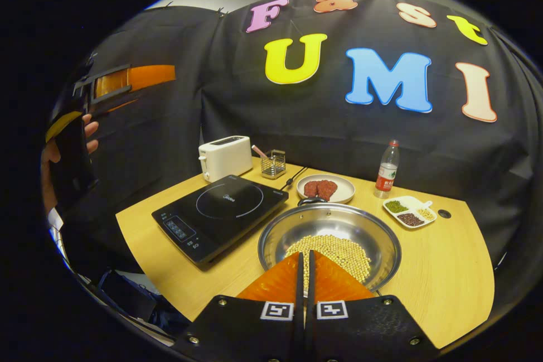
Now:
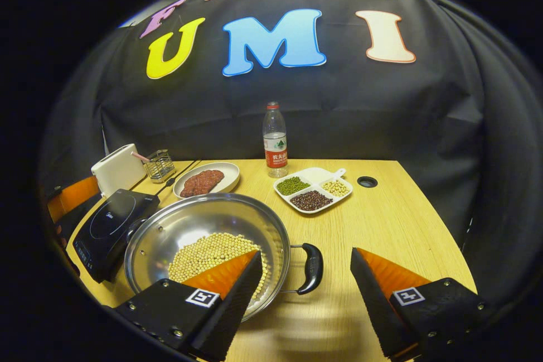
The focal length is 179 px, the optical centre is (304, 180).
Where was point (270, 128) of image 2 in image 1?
[389, 160]
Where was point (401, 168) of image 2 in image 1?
[467, 208]
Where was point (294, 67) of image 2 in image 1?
[406, 110]
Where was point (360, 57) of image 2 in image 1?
[457, 111]
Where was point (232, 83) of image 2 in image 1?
[351, 109]
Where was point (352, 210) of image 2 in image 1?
[434, 231]
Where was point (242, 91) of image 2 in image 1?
[359, 118]
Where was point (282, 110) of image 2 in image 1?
[397, 147]
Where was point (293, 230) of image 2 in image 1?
[398, 238]
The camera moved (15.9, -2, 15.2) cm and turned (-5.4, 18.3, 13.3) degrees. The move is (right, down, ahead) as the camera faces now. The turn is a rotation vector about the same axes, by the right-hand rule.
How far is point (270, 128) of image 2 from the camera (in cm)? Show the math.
Same point in image 1: (389, 160)
Lens distortion: too large to triangulate
Depth by eye ≈ 43.6 cm
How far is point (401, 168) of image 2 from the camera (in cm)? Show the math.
Same point in image 1: (467, 208)
Lens distortion: too large to triangulate
Depth by eye ≈ 51.9 cm
